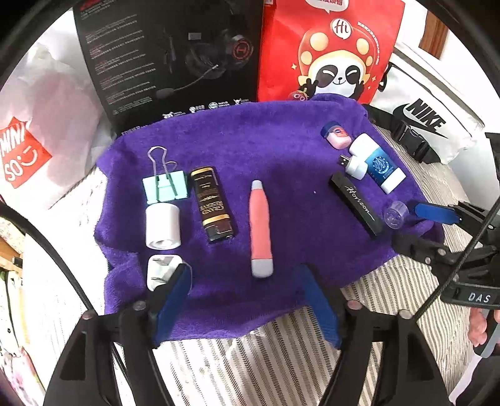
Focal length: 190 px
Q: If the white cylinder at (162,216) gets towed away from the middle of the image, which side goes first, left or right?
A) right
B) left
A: B
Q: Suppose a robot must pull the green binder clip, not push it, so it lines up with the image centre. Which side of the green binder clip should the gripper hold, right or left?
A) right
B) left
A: A
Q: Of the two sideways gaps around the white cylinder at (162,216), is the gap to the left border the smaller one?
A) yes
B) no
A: A
